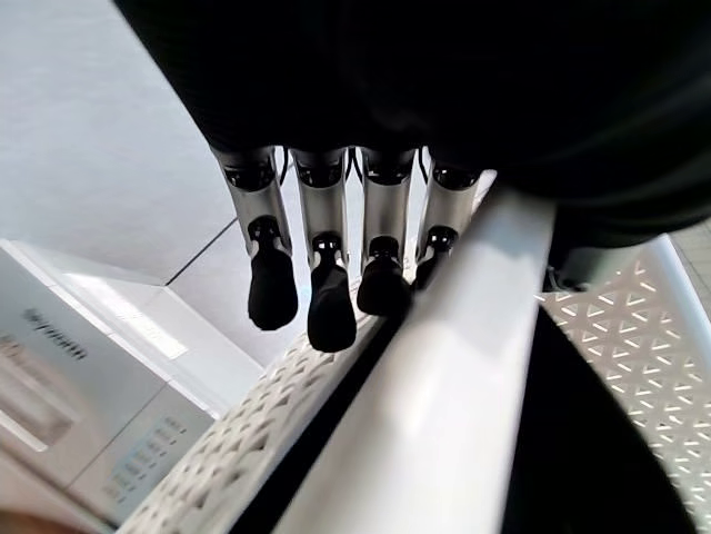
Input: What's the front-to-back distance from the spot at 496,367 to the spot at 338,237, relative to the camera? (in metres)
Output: About 0.081 m.
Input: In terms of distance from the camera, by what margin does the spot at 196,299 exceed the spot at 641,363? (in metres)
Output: About 0.421 m.
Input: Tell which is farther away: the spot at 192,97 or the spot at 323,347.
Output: The spot at 323,347.
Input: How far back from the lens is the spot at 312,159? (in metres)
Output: About 0.109 m.
